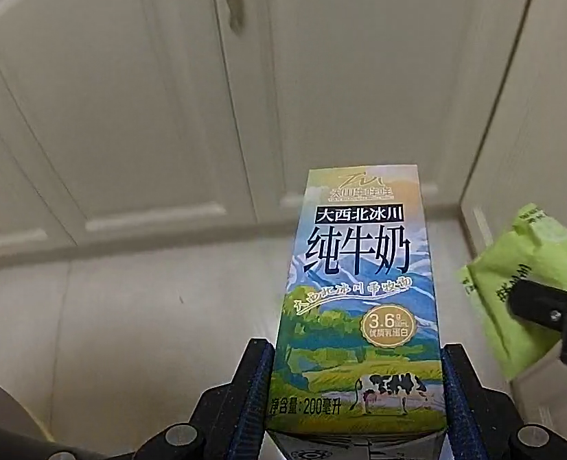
Q1. Of point (525, 227) and point (158, 249), which lies nearer to the camera?
A1. point (525, 227)

Q2. Of point (330, 320) and point (64, 341), which has the smaller depth?
A2. point (330, 320)

Q3. Checking: how far is point (395, 281) from point (168, 92)?
A3. ~58.0cm

Q4. From where this photo was taken, how far away is point (54, 47)?
A4. ~52.8cm

Q5. Compute the depth of point (168, 92) in camera coordinates.
A5. ~62.3cm

Q6. what is distance between point (54, 47) and point (330, 320)
A6. ~59.8cm

